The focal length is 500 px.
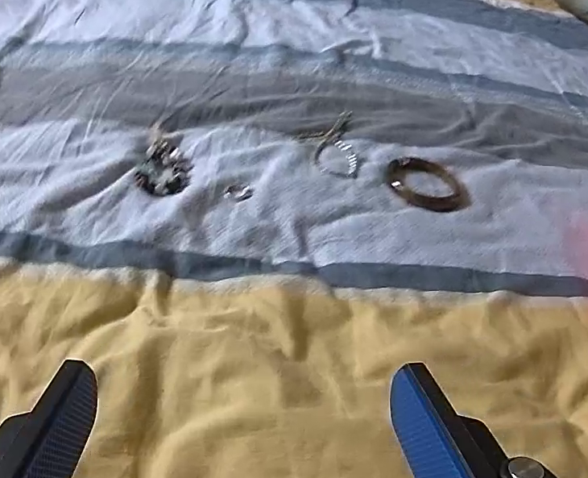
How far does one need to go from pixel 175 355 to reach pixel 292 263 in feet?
0.38

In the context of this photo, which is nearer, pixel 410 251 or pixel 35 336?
pixel 35 336

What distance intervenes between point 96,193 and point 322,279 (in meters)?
0.20

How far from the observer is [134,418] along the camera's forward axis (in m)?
0.25

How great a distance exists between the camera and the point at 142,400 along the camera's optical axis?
0.840ft

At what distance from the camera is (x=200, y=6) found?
83.0cm

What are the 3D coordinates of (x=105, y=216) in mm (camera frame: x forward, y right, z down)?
(365, -146, -18)

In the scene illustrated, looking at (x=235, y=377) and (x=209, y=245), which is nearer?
(x=235, y=377)

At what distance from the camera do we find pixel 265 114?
51.4 centimetres

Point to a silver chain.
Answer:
(334, 153)

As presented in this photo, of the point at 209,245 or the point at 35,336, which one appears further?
the point at 209,245

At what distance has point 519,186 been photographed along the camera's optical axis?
47.2 centimetres

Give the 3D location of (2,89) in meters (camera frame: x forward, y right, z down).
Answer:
(0.520, -0.359, -0.189)

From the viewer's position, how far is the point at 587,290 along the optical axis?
36.5cm

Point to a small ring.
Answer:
(238,191)

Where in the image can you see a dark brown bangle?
(424, 185)

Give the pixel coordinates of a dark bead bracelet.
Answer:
(165, 173)

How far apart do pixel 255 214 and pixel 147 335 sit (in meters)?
0.14

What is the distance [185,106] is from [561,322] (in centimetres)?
41.6

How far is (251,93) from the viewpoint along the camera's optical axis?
55.1 centimetres

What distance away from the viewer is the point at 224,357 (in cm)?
27.4
